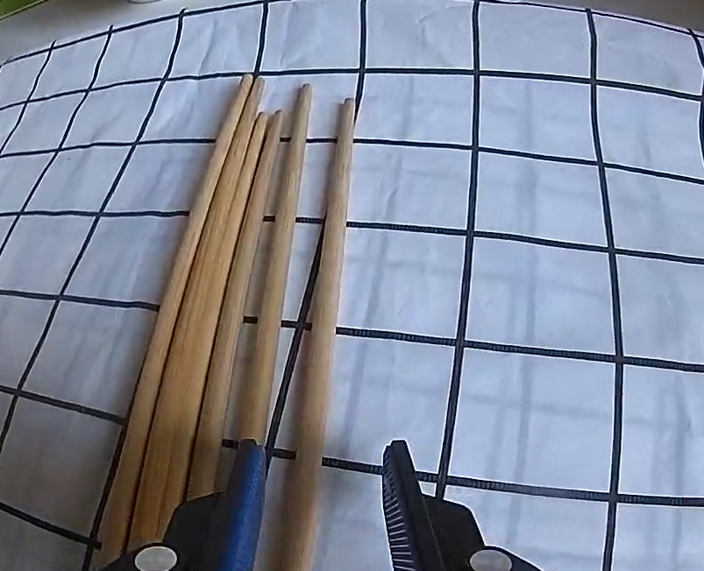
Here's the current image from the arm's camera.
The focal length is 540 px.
range to the spot at 346,260 (meters) ... 0.168
distance from camera to the spot at 418,454 (meters) ... 0.134
estimated depth of the spot at 315,284 (meters) ... 0.165
